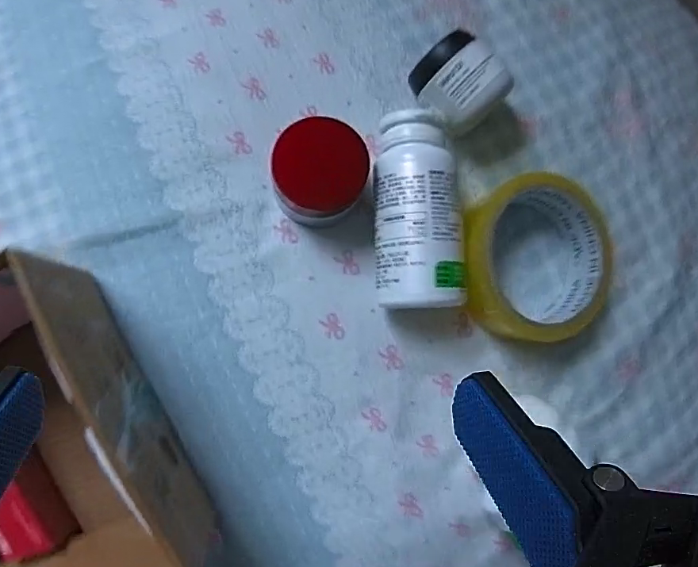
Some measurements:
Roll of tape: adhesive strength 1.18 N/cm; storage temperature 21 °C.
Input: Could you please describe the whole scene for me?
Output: A gripper with blue pads is held over a pale cloth patterned with small pink bows and a lacy border. A few small containers and a roll of yellowish tape are grouped together on the cloth. An open cardboard box with something red inside is at the lower left.
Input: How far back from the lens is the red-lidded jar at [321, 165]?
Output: 222 mm
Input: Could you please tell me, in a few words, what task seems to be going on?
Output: Possibly packing items into a box
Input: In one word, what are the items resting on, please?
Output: Cloth
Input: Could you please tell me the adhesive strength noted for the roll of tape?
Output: 1.18 N/cm
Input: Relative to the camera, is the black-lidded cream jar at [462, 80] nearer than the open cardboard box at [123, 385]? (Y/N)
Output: N
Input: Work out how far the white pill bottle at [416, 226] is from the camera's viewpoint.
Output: 228 mm
